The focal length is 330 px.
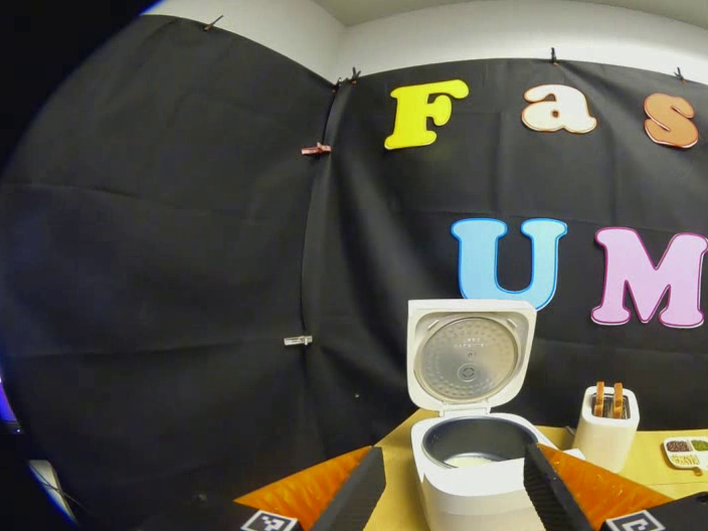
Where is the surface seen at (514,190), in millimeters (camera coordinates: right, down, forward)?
(439, -257, 815)

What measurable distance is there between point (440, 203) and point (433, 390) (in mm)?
619

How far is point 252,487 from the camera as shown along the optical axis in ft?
2.573

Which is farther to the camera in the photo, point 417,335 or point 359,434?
point 359,434

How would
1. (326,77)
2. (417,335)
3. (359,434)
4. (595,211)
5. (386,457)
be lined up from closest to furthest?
(417,335) → (386,457) → (595,211) → (359,434) → (326,77)

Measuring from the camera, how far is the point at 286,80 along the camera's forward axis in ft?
3.359

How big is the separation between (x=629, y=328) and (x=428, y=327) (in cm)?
59.3

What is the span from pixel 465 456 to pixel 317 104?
138.3cm

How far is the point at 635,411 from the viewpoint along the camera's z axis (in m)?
0.382

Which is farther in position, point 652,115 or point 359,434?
point 359,434

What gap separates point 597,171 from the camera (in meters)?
0.692

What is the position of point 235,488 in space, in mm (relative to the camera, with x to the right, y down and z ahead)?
(-446, 740, 740)

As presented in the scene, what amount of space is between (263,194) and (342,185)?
28.1cm

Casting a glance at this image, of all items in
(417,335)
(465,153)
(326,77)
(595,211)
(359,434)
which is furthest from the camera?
(326,77)

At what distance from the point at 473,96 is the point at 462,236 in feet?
1.893

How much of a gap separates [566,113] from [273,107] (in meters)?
0.963

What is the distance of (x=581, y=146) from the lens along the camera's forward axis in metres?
0.720

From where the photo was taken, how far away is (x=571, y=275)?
2.327 ft

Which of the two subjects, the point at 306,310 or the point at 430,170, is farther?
the point at 306,310

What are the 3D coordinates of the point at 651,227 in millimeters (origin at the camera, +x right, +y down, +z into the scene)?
(776, -153, 590)

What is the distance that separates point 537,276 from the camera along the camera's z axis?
76.1 centimetres

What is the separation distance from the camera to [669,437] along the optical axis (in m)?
0.389

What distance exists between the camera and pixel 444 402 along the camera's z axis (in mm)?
552
